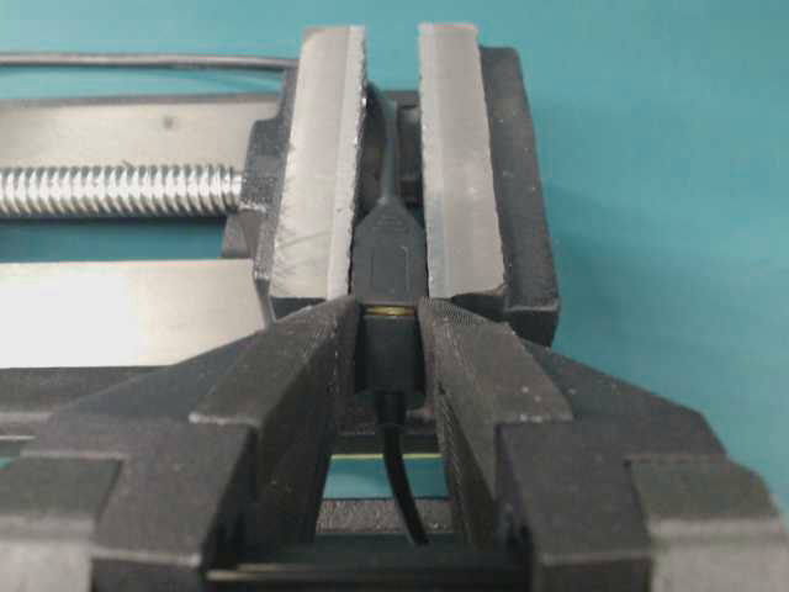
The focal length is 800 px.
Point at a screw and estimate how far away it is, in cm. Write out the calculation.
Location: (160, 190)
Edge pixels: (120, 167), (121, 216)
Apparent size = sqrt((121 - 120)**2 + (216 - 167)**2) = 49 px
Physical size ~ 1.5 cm
Depth = focal length * physical size / apparent size = 800 * 1.5 / 49 = 24.5 cm
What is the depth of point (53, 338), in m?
0.22
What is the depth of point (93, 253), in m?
0.28
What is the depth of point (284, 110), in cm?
24.5
